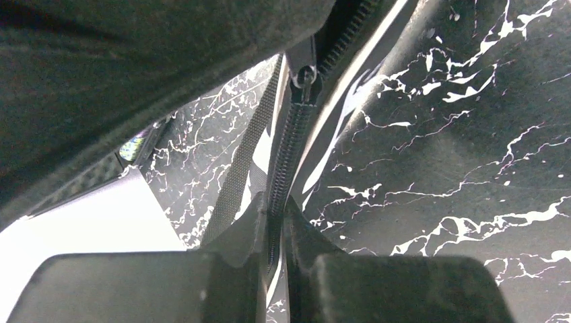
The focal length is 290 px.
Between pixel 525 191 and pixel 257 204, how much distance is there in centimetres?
21.3

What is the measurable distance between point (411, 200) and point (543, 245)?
0.098m

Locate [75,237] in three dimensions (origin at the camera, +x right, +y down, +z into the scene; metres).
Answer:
(-0.409, 0.145, 0.576)

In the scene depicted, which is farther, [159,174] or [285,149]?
[159,174]

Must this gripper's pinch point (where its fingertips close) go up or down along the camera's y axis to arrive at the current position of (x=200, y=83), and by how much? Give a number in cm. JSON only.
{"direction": "up", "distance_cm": 3.2}

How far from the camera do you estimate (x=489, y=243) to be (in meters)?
0.243

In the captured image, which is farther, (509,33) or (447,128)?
(447,128)

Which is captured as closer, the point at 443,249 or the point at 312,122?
the point at 312,122

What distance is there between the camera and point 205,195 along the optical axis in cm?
52.4

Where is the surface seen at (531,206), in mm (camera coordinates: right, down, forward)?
(188, 31, 216)

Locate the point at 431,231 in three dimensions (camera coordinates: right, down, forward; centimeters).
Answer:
(14.3, 6.2, 27.3)

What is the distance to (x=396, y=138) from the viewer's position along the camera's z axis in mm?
264

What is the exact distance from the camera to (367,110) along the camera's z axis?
0.273m

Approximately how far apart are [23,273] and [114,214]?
17.5 centimetres

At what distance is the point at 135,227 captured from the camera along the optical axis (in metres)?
0.642

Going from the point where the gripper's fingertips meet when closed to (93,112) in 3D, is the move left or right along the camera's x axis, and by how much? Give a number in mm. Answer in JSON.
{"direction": "left", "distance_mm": 28}

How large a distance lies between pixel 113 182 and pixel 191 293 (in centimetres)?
70.4

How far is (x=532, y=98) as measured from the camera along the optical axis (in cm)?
19.5

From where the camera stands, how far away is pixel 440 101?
0.760ft

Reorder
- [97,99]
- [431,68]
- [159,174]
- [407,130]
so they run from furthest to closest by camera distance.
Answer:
[159,174], [407,130], [431,68], [97,99]

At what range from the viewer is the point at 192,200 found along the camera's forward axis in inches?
22.08

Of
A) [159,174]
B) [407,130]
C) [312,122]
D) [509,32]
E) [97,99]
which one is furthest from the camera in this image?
[159,174]

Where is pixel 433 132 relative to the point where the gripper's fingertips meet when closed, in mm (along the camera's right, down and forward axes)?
(131, -45, 93)

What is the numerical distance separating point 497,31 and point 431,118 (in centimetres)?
7.2

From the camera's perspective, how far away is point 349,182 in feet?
1.034

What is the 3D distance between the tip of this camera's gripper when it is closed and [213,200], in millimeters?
383

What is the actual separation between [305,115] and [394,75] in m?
0.190
